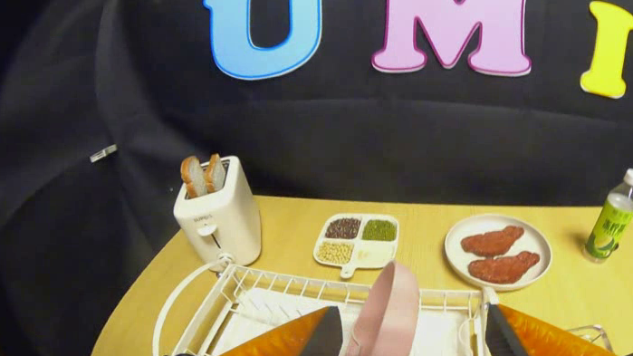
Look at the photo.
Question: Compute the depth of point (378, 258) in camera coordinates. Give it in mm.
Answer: roughly 485 millimetres

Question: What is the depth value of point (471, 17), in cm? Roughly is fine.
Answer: roughly 46 centimetres

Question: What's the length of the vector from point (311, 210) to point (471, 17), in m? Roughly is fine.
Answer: roughly 0.59 metres

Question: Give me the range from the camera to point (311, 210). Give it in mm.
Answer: roughly 678 millimetres

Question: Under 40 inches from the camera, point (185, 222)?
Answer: yes

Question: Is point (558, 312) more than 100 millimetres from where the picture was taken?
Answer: yes

